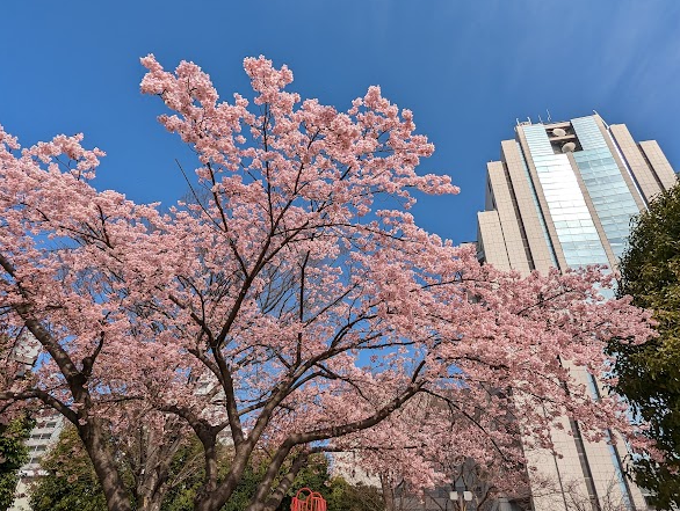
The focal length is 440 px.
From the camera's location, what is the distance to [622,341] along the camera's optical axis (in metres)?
8.87

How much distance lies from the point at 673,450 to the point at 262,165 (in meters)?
9.91

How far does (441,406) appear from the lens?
63.7 ft

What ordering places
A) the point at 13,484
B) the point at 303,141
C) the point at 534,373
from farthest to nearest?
the point at 13,484 → the point at 534,373 → the point at 303,141

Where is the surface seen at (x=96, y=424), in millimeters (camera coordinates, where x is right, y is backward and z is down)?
(-4015, -7470, 2798)

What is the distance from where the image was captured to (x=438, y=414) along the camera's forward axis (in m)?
18.8

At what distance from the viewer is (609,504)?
81.8ft

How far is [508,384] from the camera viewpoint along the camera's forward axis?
8125mm

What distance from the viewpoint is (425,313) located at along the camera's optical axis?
27.6 feet

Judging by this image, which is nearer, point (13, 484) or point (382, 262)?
point (382, 262)

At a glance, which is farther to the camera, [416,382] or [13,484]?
[13,484]

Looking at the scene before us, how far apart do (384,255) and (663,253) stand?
704 cm

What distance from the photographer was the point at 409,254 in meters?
8.70

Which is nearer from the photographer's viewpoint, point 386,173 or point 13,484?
point 386,173

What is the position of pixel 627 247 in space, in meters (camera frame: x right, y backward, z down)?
(23.39, -35.36, -0.69)

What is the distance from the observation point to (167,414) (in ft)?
42.0

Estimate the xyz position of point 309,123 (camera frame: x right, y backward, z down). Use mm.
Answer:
(-458, -6662, -2006)

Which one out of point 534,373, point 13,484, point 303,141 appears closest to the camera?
point 303,141

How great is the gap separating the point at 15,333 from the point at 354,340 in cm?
734

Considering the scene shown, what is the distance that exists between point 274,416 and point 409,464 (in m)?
3.89

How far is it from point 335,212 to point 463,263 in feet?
9.81

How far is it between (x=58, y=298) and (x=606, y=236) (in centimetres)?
4171

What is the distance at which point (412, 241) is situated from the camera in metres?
8.43
